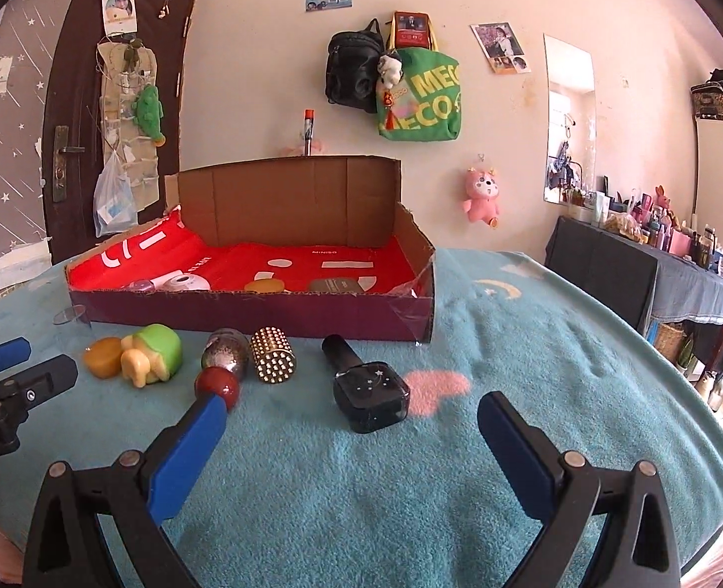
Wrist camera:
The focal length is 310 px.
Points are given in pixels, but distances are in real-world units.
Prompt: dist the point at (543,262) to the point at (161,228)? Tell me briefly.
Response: About 1503 millimeters, straight-line.

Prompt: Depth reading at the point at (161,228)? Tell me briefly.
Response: 383 millimeters from the camera.

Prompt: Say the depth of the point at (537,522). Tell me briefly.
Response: 86 millimeters or so.

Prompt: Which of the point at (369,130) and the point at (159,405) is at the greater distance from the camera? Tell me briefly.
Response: The farther one is the point at (369,130).

